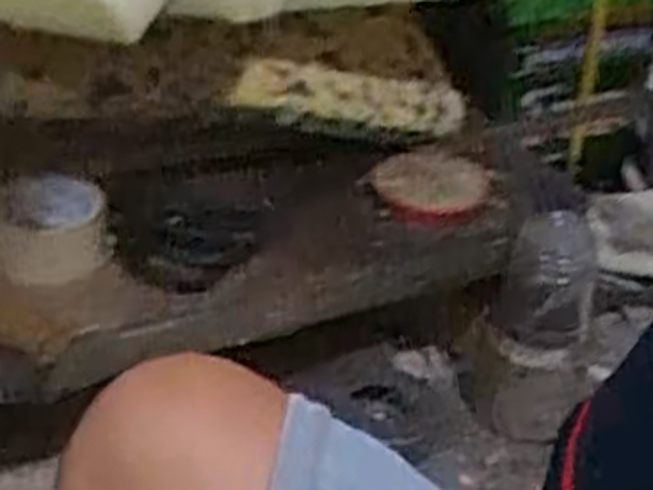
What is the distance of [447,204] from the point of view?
3.446ft

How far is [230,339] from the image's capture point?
98.1 centimetres

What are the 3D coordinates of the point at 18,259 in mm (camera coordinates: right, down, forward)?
(-243, 11, 923)

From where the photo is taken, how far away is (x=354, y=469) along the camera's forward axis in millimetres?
491

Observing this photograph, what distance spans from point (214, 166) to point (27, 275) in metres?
0.187

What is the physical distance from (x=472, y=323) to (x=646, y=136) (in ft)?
1.459

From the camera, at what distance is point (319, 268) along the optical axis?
100.4cm

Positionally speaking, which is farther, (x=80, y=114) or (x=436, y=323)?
(x=436, y=323)

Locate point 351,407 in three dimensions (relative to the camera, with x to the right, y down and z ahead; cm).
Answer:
(2.3, 15.1, 108.6)

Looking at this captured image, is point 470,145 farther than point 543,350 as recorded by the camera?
Yes

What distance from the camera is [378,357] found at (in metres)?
1.111

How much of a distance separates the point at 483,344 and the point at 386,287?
137mm

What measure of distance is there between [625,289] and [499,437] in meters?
0.297

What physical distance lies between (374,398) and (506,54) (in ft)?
1.341

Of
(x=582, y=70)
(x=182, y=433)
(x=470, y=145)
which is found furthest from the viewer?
(x=582, y=70)

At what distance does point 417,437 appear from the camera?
3.498 ft

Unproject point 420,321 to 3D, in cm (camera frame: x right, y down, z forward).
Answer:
(8.9, 7.2, 109.5)

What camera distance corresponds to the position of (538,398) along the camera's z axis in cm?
106.7

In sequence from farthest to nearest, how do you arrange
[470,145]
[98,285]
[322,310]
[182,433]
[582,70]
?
[582,70], [470,145], [322,310], [98,285], [182,433]

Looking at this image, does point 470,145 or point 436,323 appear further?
point 470,145

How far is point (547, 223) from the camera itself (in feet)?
3.364

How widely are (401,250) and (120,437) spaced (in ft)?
1.885

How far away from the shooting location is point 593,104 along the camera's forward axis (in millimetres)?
1357
